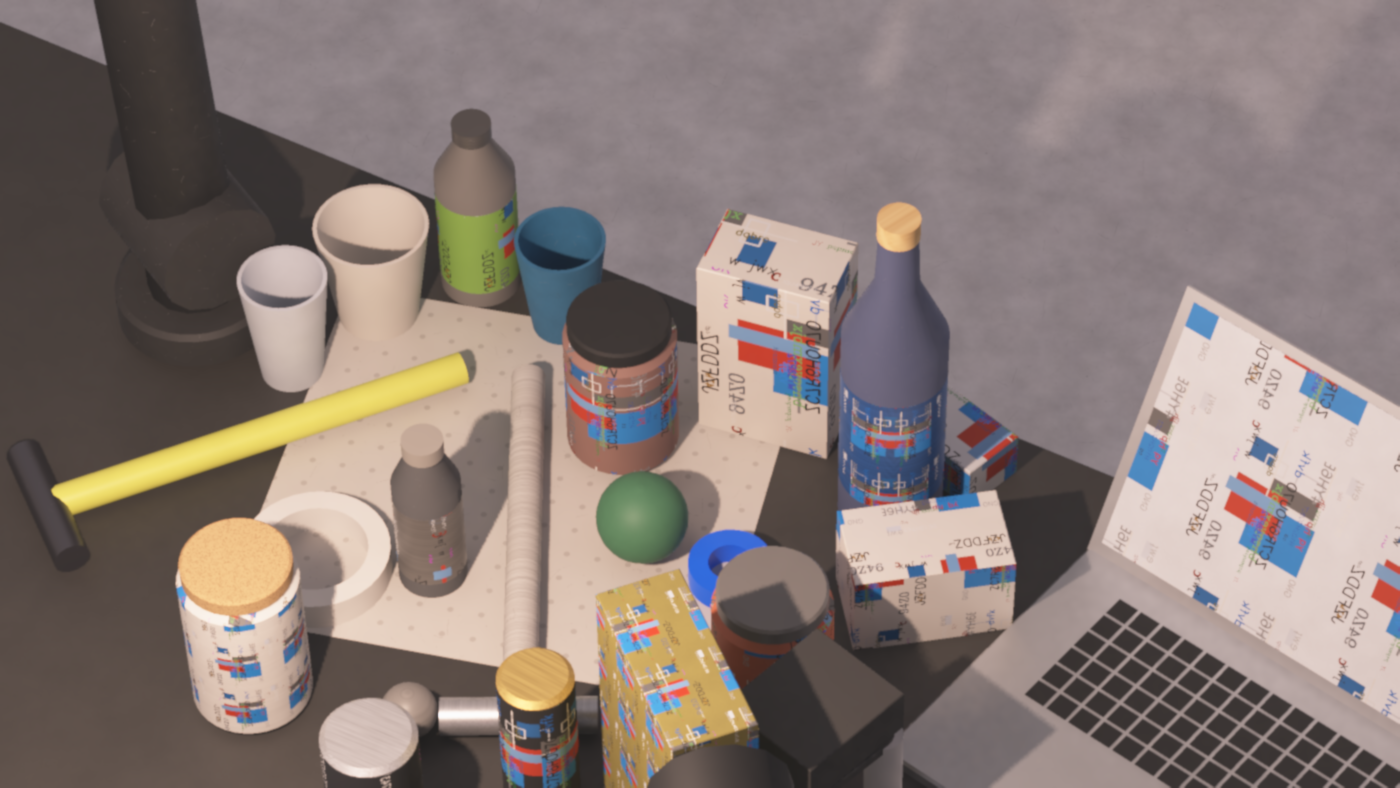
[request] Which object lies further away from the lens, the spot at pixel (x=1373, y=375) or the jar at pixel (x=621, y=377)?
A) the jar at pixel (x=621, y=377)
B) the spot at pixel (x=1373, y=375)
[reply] B)
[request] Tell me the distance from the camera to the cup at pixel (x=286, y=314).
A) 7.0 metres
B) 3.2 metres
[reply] B)
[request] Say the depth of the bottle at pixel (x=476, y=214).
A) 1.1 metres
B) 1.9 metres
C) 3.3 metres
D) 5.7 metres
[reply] C)
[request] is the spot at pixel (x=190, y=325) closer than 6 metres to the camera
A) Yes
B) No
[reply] A)
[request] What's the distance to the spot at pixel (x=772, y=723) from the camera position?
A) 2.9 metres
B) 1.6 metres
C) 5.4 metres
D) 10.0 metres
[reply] A)
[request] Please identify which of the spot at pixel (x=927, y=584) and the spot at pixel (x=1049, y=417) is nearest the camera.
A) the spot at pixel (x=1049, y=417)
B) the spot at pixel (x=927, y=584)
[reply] B)
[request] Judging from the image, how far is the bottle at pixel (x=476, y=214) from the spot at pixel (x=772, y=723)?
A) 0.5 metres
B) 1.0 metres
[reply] A)
